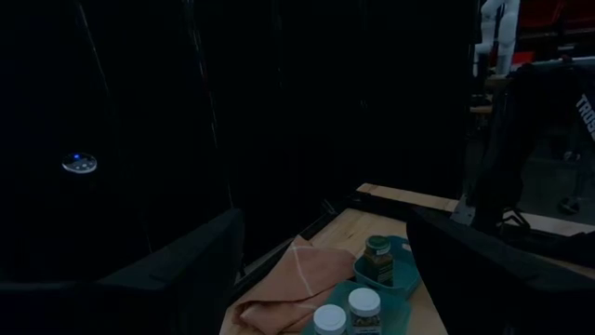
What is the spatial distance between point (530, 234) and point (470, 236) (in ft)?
2.570

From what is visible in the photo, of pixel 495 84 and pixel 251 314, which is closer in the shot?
pixel 251 314

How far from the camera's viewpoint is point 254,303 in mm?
554

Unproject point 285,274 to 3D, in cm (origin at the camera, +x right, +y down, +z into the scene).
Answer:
(-2.9, 22.0, 63.3)

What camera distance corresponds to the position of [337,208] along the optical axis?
2.927 ft

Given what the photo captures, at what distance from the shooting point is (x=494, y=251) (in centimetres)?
7.1

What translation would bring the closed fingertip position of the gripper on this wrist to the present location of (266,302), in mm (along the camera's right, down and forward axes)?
(-72, 227, 448)

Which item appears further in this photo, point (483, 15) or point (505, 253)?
point (483, 15)

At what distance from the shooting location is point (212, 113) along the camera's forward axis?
1.519 meters

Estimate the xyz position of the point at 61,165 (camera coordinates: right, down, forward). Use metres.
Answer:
(-0.925, -0.021, 1.158)

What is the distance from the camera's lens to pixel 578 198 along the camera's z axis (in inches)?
84.09

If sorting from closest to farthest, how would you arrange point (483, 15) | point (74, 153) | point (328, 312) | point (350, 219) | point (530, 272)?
1. point (530, 272)
2. point (328, 312)
3. point (350, 219)
4. point (74, 153)
5. point (483, 15)

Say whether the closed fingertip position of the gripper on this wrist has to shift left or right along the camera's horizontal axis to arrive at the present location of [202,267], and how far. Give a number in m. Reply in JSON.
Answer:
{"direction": "left", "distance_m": 0.033}

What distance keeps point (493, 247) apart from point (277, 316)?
52.6cm

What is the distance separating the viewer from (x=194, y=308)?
69 mm

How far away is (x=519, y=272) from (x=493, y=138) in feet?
2.081

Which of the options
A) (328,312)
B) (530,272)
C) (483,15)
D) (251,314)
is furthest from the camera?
(483,15)

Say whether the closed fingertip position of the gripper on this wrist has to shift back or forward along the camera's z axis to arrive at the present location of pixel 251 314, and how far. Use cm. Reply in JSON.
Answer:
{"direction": "forward", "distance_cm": 42.6}

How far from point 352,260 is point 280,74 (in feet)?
4.428

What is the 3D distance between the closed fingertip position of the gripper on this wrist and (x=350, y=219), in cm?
77.4

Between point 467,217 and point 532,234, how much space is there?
137 millimetres

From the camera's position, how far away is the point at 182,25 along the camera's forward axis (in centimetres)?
137.1

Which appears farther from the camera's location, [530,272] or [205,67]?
[205,67]

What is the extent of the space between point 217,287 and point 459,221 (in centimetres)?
80.4

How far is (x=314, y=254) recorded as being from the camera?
26.85 inches

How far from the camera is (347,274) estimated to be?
23.45 inches

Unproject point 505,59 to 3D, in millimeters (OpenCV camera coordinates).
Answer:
(1551, -839, 2242)
